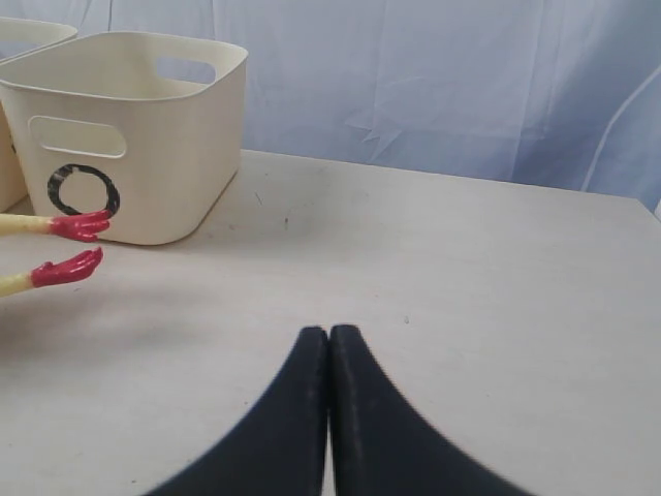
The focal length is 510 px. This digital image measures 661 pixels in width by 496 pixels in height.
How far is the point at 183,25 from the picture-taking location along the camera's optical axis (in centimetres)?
76.7

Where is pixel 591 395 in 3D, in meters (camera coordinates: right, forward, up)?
(0.191, 0.373, -0.123)

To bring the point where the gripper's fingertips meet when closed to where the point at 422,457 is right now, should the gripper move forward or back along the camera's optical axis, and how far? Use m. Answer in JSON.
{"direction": "back", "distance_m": 0.054}

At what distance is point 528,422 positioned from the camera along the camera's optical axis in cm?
34.7

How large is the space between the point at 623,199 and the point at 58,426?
67.4 centimetres

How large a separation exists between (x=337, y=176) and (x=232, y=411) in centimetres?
38.2

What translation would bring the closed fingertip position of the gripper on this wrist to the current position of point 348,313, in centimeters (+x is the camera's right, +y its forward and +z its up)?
(1.7, 30.5, -4.1)

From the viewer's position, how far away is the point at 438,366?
0.38m

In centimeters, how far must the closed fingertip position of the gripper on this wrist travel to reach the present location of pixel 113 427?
25.1

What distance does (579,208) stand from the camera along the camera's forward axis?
0.64m

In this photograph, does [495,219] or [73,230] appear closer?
[73,230]

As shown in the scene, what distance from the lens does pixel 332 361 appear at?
97mm

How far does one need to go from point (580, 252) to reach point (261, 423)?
544mm

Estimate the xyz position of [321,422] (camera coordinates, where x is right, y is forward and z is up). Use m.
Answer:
(-0.001, 0.084, -0.032)

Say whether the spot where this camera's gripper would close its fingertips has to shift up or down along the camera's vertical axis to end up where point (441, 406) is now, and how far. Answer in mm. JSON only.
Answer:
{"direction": "down", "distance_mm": 92}

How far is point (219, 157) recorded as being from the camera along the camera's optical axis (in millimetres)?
540

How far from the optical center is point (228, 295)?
43.2 centimetres

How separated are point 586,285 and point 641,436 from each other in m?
0.17

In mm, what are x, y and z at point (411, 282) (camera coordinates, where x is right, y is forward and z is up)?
(77, 470, -52)

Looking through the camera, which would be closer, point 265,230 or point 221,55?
point 265,230

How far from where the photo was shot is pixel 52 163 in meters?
0.43

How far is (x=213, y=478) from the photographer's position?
6.2cm

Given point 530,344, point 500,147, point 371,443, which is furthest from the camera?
point 500,147

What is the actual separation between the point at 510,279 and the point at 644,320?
4.54 inches

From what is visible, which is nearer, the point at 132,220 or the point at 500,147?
the point at 132,220

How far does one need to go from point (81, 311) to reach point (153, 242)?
3.70 inches

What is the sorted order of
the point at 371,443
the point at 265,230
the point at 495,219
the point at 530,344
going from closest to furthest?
the point at 371,443 < the point at 530,344 < the point at 265,230 < the point at 495,219
